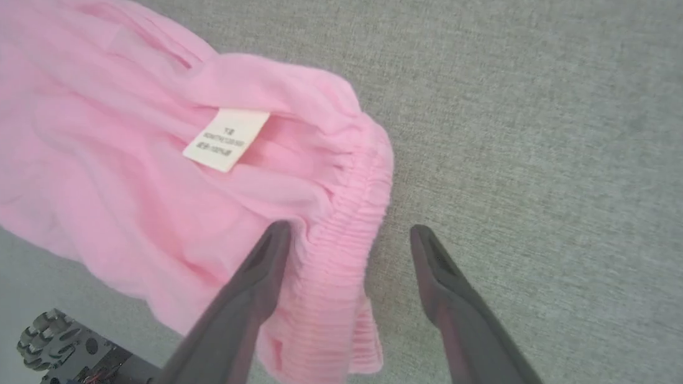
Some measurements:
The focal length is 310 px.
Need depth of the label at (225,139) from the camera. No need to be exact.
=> ~13 centimetres
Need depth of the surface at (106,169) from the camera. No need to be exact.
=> ~16 centimetres
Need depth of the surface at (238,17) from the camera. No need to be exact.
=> ~16 centimetres
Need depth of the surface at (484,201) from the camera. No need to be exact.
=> ~13 centimetres
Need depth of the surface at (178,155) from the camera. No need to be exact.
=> ~15 centimetres
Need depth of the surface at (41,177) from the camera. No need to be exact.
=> ~18 centimetres
